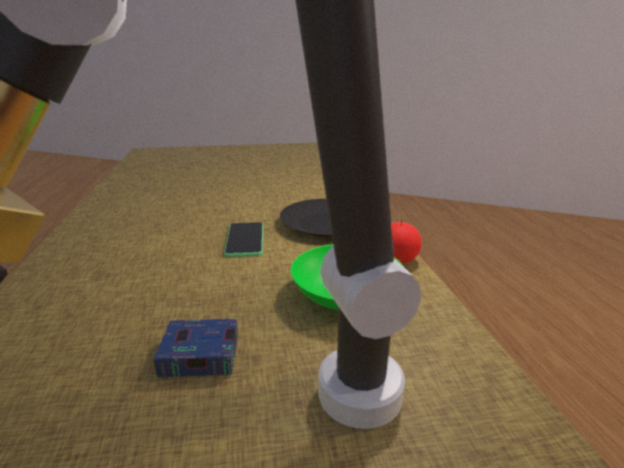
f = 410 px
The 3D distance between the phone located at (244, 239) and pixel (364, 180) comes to fifty-two centimetres.
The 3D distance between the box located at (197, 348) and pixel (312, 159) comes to one hundred two centimetres.
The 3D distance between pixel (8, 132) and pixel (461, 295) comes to one hundred eighty-nine centimetres.
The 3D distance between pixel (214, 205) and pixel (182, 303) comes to forty-two centimetres.
